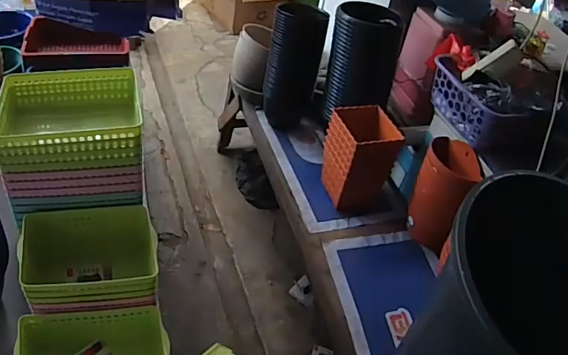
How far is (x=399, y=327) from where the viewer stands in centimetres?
122.7

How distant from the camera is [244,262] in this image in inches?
75.04

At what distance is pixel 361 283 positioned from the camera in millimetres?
1319

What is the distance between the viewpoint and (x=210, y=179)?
2225 mm

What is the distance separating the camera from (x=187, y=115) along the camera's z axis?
2571 mm

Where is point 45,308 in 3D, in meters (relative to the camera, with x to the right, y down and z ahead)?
(-0.434, 0.258, 0.749)

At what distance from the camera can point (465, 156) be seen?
4.189ft

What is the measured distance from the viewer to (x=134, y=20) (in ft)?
1.570

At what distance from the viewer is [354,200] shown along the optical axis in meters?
1.461

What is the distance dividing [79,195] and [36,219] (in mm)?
111

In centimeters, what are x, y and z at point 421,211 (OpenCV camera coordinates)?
(42.5, 10.5, 135.0)

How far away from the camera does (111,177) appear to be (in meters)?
0.824

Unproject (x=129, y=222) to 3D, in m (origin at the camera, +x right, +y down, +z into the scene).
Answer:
(-0.307, 0.093, 0.877)
